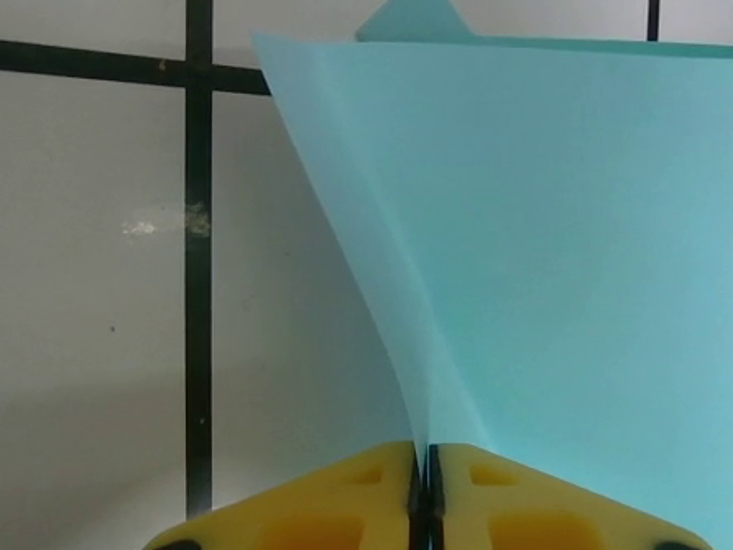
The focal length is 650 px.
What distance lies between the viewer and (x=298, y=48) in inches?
4.03

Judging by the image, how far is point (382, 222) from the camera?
0.11 meters

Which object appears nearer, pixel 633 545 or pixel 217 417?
pixel 633 545

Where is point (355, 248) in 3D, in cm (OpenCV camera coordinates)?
(-0.2, -0.4, 11.0)

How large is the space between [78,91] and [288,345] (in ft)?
0.16

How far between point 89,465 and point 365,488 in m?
0.04

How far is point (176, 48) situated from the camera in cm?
9.6

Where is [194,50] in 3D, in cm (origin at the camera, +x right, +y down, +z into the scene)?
(-2.5, -3.3, 9.7)

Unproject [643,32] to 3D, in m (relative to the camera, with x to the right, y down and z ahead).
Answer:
(0.062, -0.055, 0.138)

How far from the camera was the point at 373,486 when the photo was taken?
0.256 ft

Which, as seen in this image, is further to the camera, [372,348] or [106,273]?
[372,348]

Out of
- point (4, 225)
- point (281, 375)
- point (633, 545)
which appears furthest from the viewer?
point (281, 375)

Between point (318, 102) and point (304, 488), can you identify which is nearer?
point (304, 488)

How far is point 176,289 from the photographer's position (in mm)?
100

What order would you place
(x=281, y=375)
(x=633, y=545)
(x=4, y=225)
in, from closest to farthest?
(x=633, y=545) < (x=4, y=225) < (x=281, y=375)

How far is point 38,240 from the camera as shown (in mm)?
91

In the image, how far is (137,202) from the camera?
3.78 inches

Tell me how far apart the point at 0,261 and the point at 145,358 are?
0.077 feet

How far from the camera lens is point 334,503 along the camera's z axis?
0.07 m

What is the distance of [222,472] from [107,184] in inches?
1.89

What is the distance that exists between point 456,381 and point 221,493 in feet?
0.14

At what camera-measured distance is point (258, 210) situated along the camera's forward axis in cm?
10.4
